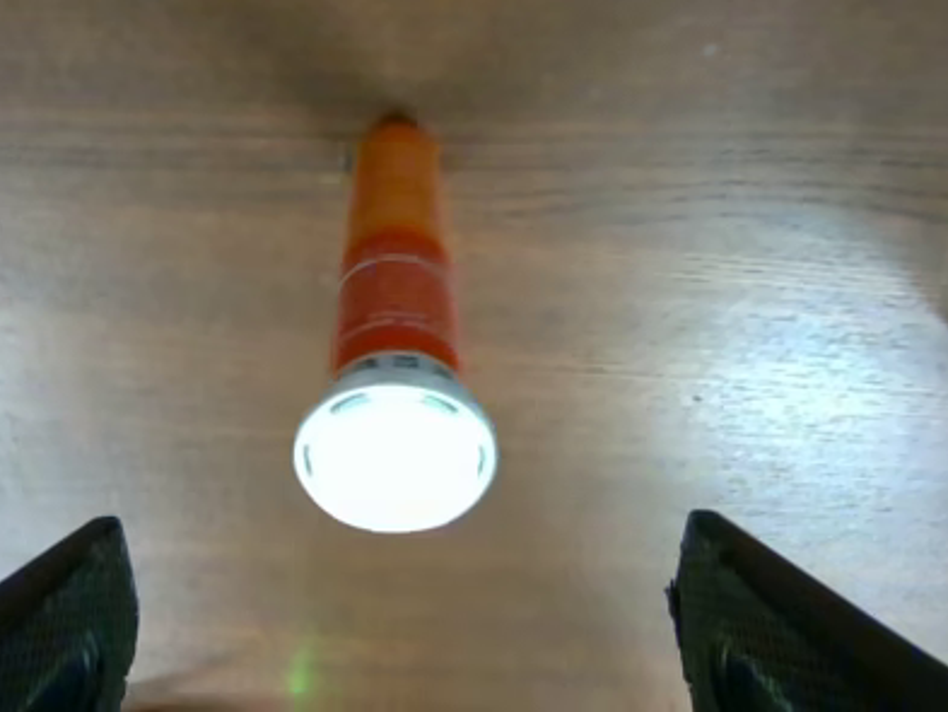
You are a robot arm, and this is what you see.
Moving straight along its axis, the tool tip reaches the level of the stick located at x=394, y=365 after 2 in.
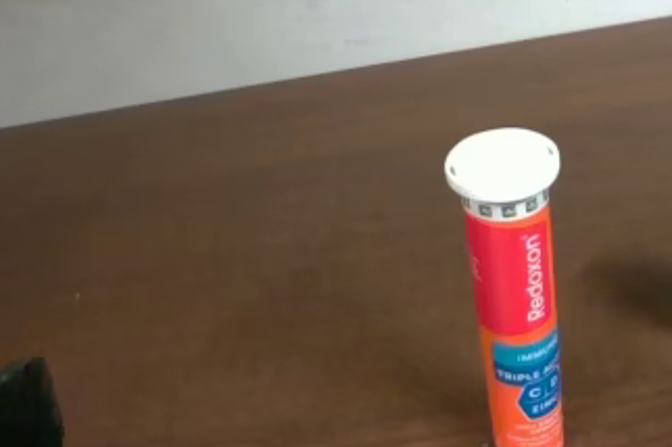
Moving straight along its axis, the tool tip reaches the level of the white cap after 4 in.
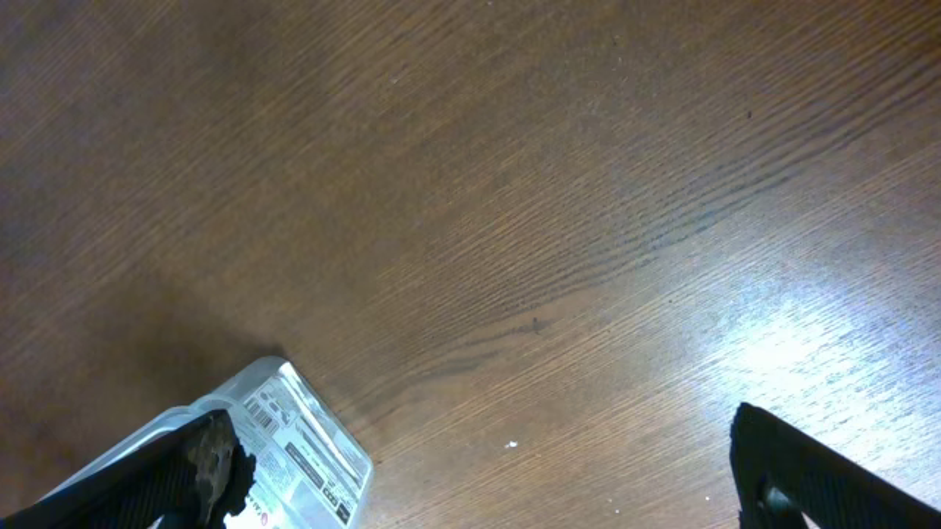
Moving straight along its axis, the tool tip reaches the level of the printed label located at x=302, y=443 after 5 in.
